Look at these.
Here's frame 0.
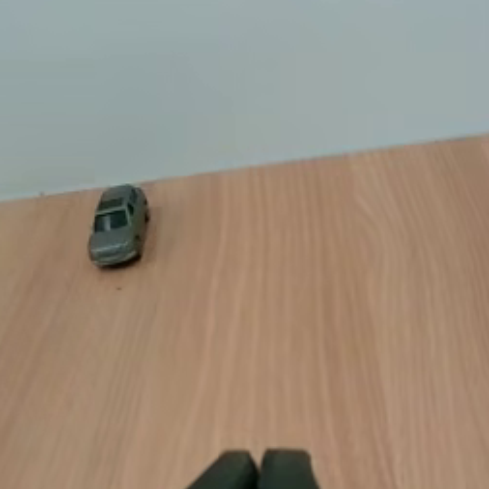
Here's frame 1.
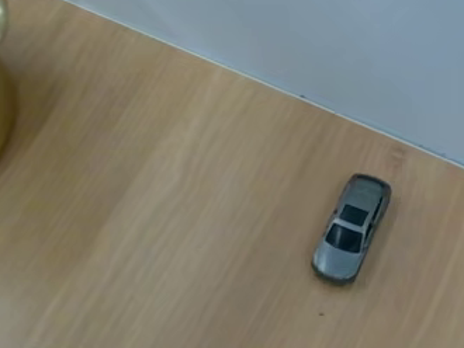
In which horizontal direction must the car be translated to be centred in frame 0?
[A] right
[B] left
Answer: A
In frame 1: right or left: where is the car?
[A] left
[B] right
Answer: B
